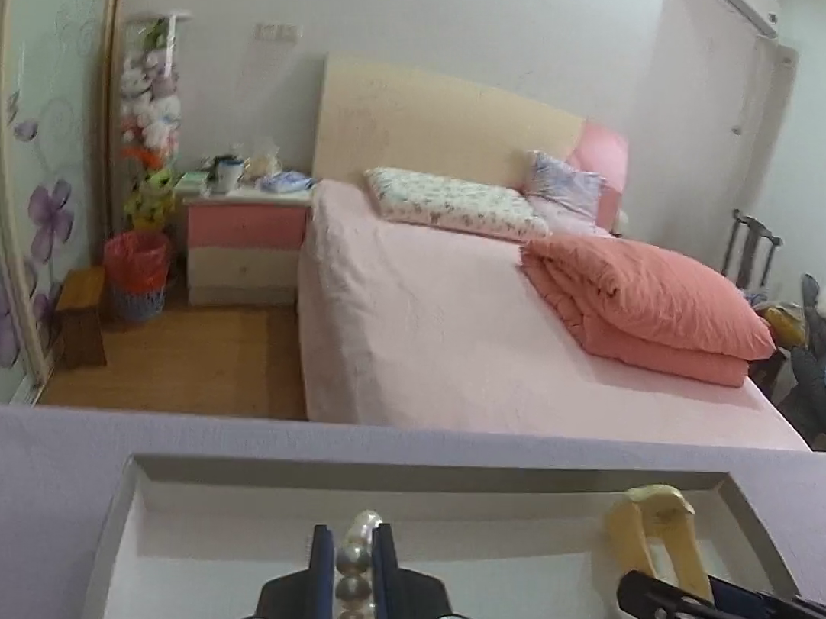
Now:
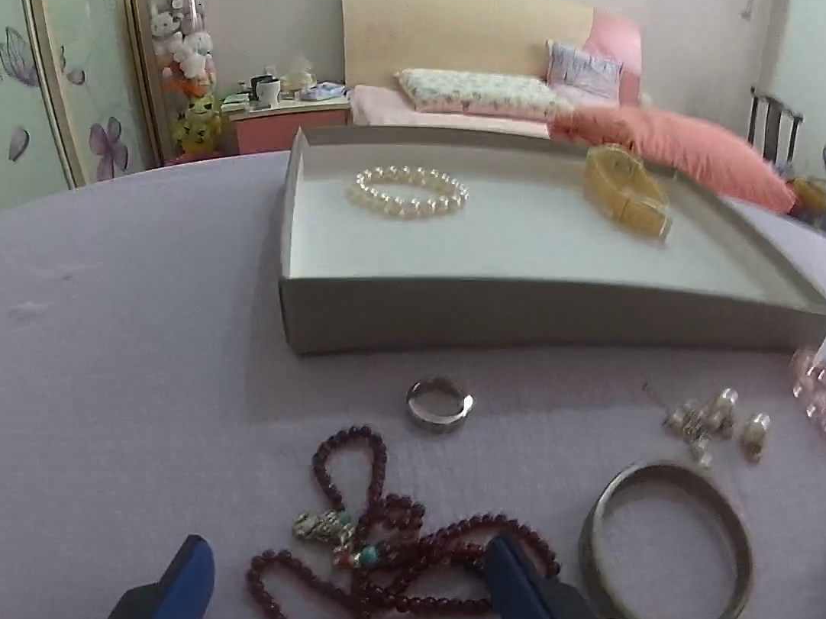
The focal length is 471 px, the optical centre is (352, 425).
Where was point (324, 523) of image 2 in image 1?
out of view
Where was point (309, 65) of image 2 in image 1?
[276, 149]
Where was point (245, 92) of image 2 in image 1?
[205, 172]
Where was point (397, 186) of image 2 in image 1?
hidden
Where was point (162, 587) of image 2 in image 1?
on the gripper
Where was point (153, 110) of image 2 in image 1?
[109, 175]
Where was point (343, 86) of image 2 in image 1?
[308, 178]
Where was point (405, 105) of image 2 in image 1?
[370, 211]
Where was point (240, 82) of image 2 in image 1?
[202, 157]
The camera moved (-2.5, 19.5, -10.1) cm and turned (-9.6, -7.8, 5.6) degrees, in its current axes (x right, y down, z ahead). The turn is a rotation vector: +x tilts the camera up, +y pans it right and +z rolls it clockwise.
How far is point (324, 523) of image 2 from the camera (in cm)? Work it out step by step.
Match in image 1: out of view, so can't triangulate
Depth ≈ 13.1 cm
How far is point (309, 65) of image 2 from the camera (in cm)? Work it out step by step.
Match in image 1: (276, 149)
Lens distortion: too large to triangulate
Depth ≈ 158.7 cm
